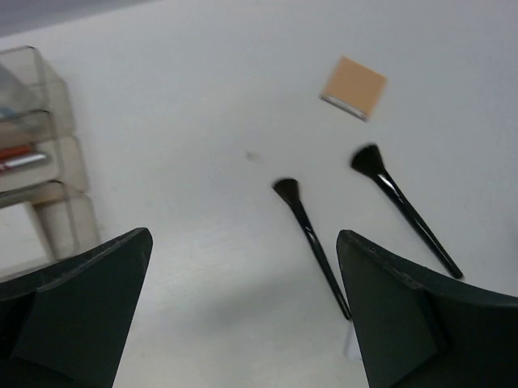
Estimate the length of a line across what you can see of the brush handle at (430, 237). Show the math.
Physical size ≈ 15.3 cm
Endpoints: (378, 173), (463, 277)
Size in the image = √((463 - 378)² + (277 - 173)²) = 134 px
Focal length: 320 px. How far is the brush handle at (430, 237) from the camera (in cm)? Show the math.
Depth = focal length × physical size / size in the image = 320 × 15.3 / 134 = 36.5 cm
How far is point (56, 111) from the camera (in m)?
0.336
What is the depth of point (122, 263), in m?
0.119
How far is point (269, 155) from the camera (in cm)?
38.4
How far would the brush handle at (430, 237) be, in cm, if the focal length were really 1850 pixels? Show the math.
Depth = focal length × physical size / size in the image = 1850 × 15.3 / 134 = 211.2 cm
